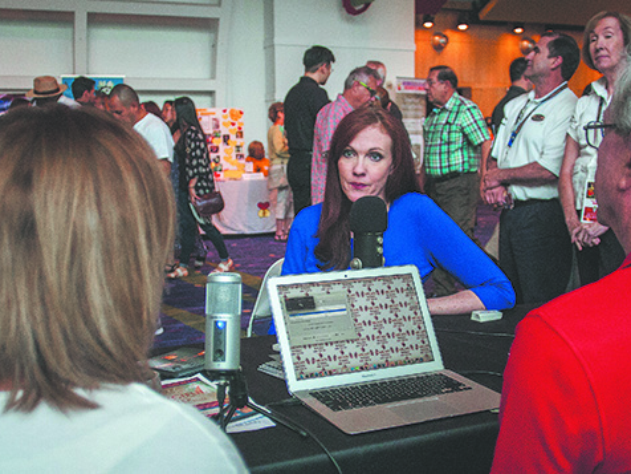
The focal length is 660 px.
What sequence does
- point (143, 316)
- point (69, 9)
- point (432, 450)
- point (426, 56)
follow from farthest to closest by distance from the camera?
point (426, 56), point (69, 9), point (432, 450), point (143, 316)

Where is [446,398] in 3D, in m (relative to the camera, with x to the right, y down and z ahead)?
(0.27, 0.33, 1.34)

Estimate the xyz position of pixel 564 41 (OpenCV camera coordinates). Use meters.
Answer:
(1.21, -0.95, 3.19)

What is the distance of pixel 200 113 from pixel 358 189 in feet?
24.9

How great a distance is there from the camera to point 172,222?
79 centimetres

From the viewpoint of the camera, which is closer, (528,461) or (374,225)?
(528,461)

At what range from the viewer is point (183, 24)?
407 inches

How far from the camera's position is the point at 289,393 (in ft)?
4.55

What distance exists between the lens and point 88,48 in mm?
9931

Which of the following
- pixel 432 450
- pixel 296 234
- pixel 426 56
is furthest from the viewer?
pixel 426 56

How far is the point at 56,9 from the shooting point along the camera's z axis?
9.33m

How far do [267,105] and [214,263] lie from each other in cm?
437

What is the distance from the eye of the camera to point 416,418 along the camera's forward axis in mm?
1240

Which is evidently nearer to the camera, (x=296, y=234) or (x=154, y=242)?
(x=154, y=242)

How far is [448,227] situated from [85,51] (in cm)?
868

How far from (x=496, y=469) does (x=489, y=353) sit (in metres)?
0.80

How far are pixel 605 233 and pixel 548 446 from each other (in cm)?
217

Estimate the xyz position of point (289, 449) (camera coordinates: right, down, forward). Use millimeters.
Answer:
(-43, 359, 1121)

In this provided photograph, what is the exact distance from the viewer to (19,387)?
2.23 ft

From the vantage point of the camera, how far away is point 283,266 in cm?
228

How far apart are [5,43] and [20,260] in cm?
1041

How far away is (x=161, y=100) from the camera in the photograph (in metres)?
10.4
